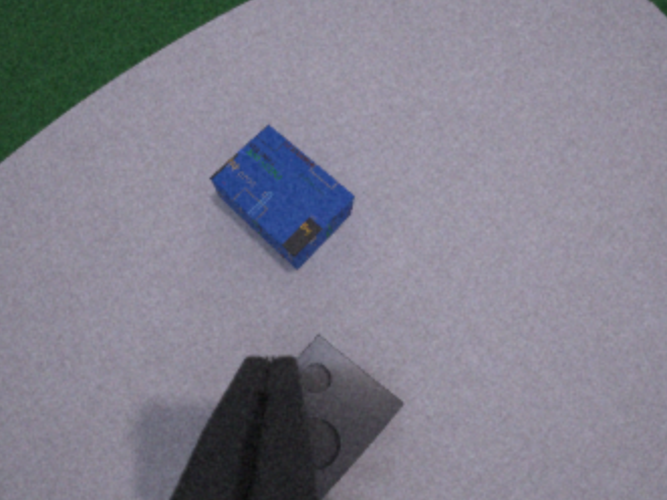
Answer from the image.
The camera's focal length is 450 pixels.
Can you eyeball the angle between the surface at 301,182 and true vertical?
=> About 90°
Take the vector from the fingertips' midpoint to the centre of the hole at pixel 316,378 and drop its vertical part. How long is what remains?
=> About 12 millimeters
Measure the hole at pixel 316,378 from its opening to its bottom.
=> About 10 millimeters
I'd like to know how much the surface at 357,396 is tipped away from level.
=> About 0°
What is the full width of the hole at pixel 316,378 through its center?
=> About 16 millimeters
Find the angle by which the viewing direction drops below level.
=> About 74°
